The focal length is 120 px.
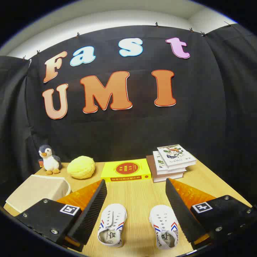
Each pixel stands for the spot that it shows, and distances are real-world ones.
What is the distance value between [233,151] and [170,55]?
1.046m

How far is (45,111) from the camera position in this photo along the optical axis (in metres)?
0.899

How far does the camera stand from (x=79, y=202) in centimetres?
8.2

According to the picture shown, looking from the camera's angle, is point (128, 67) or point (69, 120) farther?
point (69, 120)

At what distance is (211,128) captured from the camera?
78.9cm

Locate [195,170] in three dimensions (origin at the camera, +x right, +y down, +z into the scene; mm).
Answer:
(393, 281, 573)

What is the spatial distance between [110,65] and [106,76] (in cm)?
10.5

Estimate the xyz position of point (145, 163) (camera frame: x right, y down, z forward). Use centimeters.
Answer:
(10.4, 24.6, 67.4)

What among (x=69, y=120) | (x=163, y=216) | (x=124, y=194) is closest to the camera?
(x=163, y=216)

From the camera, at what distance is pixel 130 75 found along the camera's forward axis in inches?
30.73

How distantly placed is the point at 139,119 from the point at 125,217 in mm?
708

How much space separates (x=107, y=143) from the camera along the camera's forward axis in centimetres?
89.8

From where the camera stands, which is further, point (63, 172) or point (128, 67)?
point (128, 67)

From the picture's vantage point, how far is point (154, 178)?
1.734ft

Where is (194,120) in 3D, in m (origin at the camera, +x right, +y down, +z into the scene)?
(0.508, -0.074, 0.811)

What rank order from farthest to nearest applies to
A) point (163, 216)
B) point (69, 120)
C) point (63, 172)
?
1. point (69, 120)
2. point (63, 172)
3. point (163, 216)

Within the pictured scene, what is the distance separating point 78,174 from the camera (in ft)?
1.872

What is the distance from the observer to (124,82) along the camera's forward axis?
0.794 metres

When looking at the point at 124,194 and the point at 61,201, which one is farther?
the point at 124,194

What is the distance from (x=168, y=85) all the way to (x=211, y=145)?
668 mm

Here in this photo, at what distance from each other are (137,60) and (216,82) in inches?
26.97

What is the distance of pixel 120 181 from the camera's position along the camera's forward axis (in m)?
0.571

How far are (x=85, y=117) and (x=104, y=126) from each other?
175 millimetres
